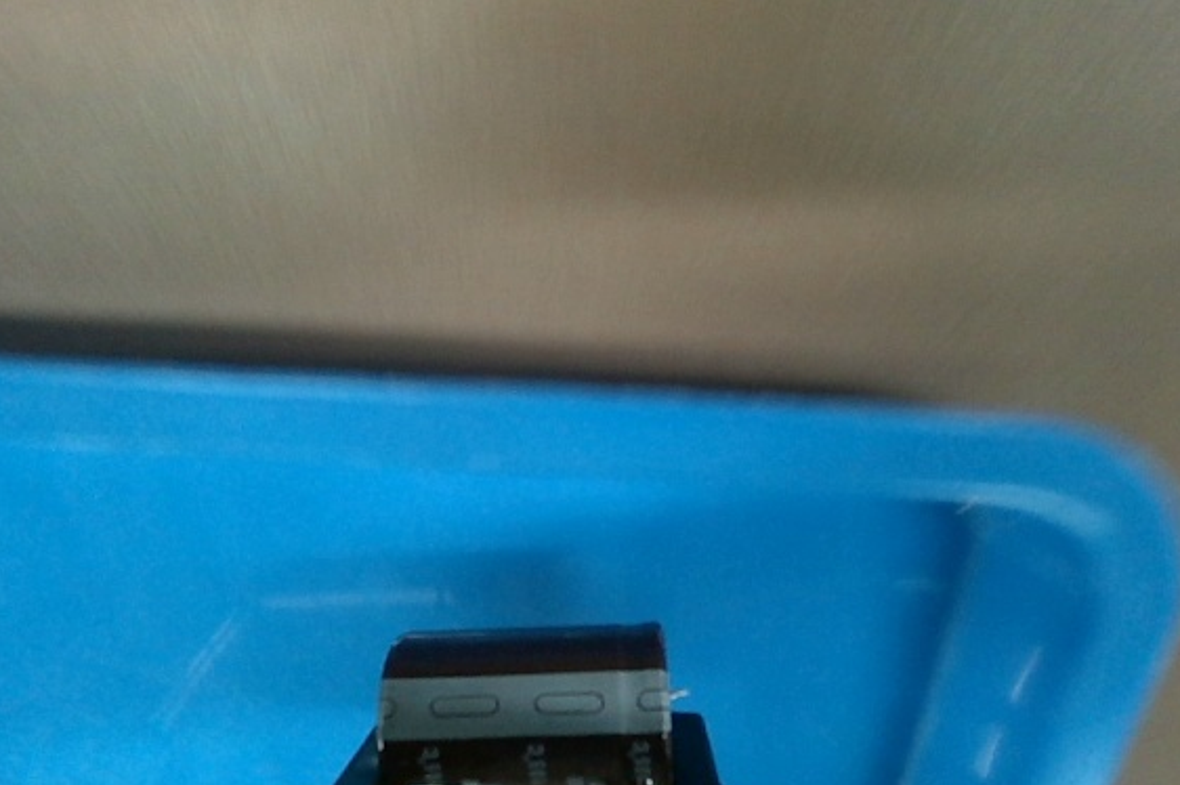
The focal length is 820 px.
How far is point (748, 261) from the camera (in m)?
0.145
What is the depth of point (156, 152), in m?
0.139
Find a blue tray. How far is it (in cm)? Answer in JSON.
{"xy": [916, 605], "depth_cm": 17.3}
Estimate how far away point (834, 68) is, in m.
0.131
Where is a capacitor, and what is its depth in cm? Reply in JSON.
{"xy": [496, 718], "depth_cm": 13.1}
